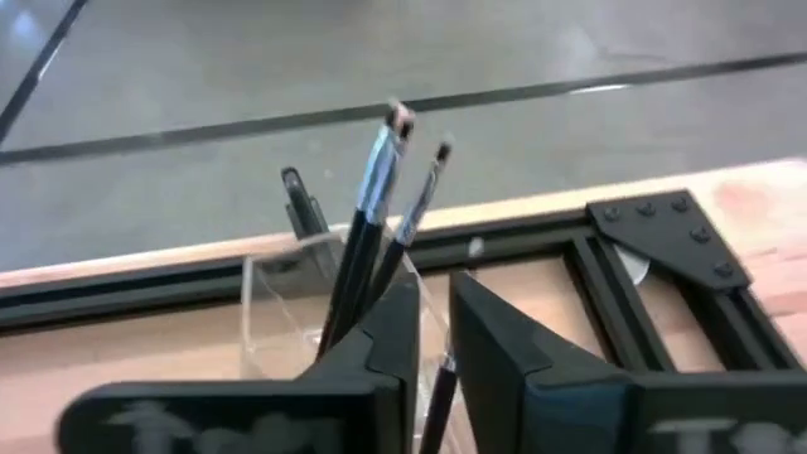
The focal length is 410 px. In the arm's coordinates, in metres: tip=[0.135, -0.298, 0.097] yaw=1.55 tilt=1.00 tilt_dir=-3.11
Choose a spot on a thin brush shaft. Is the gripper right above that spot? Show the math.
Thin brush shaft: at (447, 377)
Spot straight below the gripper: (441, 394)
Offset right in the picture ~ 0.001 m
Offset up in the picture ~ -0.014 m, ignoring height (the point only appears above the landing spot because of the viewpoint)
Picture right, in the arm's axes = (cos(yaw), sin(yaw)) = (cos(1.55), sin(1.55)) = (0.021, 1.000)
Picture up, in the arm's axes = (-sin(yaw), cos(yaw)) = (-1.000, 0.021)
Move = offset right * picture right + offset up * picture up = 0.001 * (0.021, 1.000) + (-0.014) * (-1.000, 0.021) = (0.014, 0.001) m
Target = tip + move = (0.135, -0.298) + (0.014, 0.001) = (0.149, -0.297) m
Distance to move = sqrt(0.014**2 + 0.001**2) = 0.014 m
Lined up (within 0.02 m)? 0.014 < 0.02, so yes
